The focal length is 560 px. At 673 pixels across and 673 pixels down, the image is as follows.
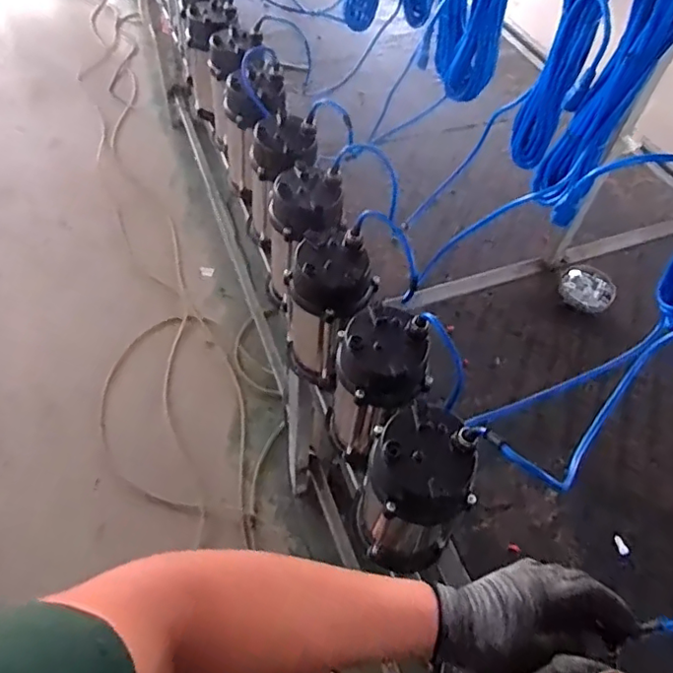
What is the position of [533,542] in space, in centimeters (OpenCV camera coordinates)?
(29.0, 29.7, 85.6)

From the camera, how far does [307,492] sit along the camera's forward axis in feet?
5.317

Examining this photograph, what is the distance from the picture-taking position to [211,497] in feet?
5.360

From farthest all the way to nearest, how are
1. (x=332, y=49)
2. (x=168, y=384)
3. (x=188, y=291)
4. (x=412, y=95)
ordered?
(x=188, y=291)
(x=168, y=384)
(x=332, y=49)
(x=412, y=95)

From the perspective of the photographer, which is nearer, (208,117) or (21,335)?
(208,117)

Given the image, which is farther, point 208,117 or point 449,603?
point 208,117

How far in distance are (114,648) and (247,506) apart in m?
1.339

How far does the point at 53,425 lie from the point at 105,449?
0.231 meters

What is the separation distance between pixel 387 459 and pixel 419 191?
31.65 inches

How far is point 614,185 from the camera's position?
132.9 centimetres

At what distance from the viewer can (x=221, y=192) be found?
207.5cm

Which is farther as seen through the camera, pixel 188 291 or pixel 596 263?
pixel 188 291

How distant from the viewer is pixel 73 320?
1.957 metres

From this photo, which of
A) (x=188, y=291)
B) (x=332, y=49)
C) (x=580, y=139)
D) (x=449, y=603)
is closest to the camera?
(x=449, y=603)

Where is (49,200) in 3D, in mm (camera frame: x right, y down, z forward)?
(-1133, -546, 2202)

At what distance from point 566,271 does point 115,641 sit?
105.2cm

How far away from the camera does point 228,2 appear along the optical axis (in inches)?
46.02

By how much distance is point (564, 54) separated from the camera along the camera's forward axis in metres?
0.682

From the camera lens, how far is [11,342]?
2058mm

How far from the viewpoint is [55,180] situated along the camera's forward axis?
7.352ft

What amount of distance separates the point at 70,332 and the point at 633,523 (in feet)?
5.696

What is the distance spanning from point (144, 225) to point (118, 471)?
0.981 meters

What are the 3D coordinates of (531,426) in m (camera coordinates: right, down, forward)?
(0.322, 0.143, 0.938)
